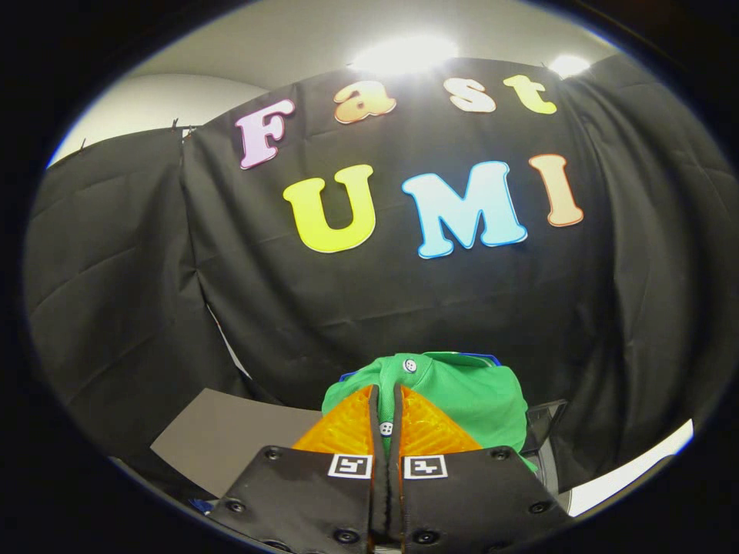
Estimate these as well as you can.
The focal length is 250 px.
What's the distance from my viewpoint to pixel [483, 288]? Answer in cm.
76.7 cm
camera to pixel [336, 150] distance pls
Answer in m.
0.779 m
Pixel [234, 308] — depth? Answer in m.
0.908 m
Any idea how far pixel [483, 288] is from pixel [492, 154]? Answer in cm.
51.8 cm
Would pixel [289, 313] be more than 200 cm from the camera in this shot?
No
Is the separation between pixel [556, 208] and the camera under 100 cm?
Yes
